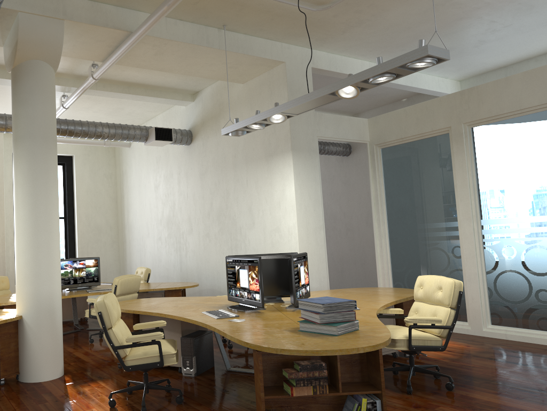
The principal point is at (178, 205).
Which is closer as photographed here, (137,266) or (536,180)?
(536,180)

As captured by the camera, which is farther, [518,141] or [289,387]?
[518,141]

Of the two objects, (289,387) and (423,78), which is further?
(423,78)

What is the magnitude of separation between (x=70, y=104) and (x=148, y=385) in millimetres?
5516

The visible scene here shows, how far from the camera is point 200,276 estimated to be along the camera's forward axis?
936 centimetres

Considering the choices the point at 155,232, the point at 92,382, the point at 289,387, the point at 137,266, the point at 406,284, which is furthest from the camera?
the point at 137,266

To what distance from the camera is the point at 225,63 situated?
719 centimetres

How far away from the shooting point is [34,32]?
17.8 ft

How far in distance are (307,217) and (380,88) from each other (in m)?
4.27

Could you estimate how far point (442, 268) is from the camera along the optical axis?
7011mm

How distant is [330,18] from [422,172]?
2753 millimetres

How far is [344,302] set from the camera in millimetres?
3561

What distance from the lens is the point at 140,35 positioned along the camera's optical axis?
5794mm

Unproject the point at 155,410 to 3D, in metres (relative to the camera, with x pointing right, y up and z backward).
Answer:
(-0.21, -1.82, -4.21)

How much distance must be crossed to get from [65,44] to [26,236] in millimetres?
2599

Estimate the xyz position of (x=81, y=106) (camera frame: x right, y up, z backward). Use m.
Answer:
(-2.05, 2.08, -9.99)

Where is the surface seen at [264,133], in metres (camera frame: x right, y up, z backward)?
(1.39, 1.16, -7.66)

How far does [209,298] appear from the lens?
6.13 m

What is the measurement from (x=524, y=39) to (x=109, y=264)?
32.8 ft

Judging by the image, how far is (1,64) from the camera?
24.7ft

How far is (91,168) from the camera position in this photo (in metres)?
12.8

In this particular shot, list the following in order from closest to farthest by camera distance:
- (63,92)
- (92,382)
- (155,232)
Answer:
1. (92,382)
2. (63,92)
3. (155,232)

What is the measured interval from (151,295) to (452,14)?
20.3 feet
